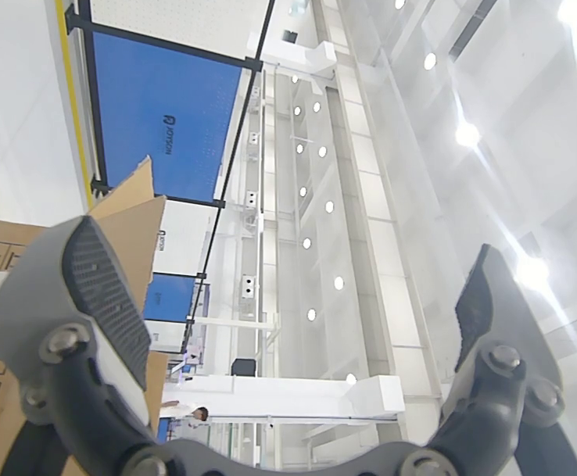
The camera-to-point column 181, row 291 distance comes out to 4.5 metres.
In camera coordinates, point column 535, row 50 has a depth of 4.3 metres.
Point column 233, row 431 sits 7.1 metres from the camera.
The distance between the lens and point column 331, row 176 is 7.6 metres.
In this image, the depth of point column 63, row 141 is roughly 2.4 metres.
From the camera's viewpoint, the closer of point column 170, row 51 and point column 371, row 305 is point column 170, row 51.
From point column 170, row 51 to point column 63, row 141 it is 0.9 metres.
